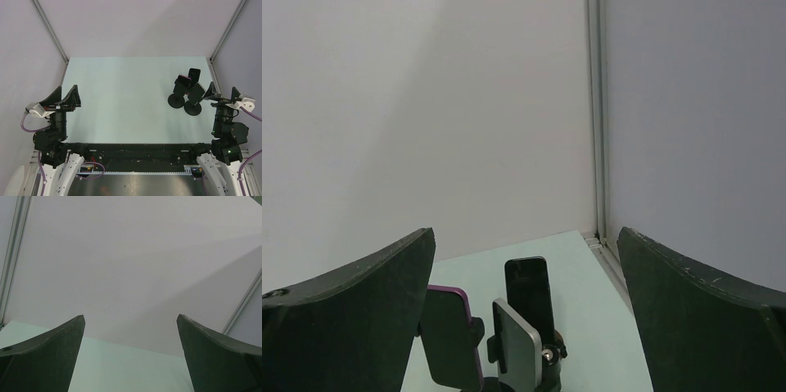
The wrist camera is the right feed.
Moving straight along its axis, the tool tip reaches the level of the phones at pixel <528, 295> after 0.12 metres.
